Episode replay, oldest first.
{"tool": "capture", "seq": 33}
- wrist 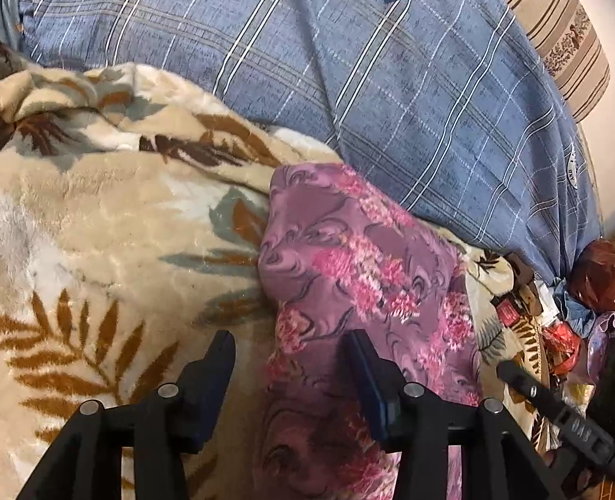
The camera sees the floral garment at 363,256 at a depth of 15 centimeters.
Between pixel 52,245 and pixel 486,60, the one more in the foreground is pixel 52,245.
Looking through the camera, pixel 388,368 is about 9 centimeters away.
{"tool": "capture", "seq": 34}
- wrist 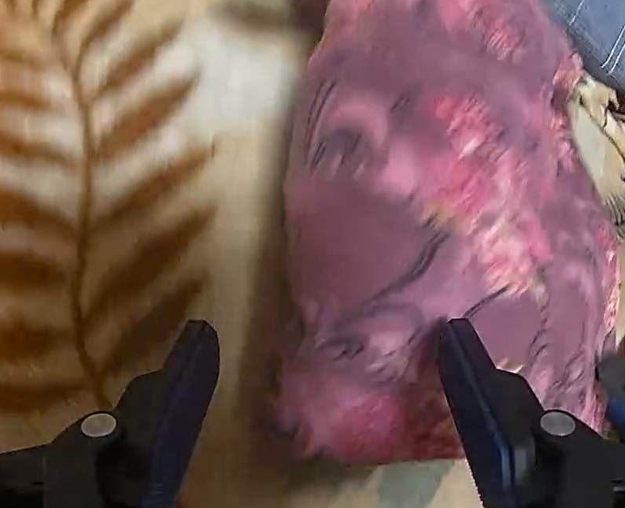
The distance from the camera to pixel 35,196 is 11 centimeters.
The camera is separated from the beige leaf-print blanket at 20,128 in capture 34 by 12 centimeters.
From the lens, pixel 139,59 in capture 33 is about 21 centimeters away.
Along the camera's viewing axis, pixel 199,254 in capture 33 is 18 centimeters out.
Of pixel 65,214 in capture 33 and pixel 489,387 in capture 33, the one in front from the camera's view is pixel 65,214 in capture 33.
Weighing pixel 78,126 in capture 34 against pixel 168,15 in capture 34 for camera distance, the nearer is pixel 78,126 in capture 34.
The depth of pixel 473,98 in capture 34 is 15 centimeters.
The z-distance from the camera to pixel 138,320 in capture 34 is 12 centimeters.
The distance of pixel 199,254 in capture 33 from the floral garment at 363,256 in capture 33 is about 10 centimeters.
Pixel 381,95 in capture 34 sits 13 centimeters from the camera.
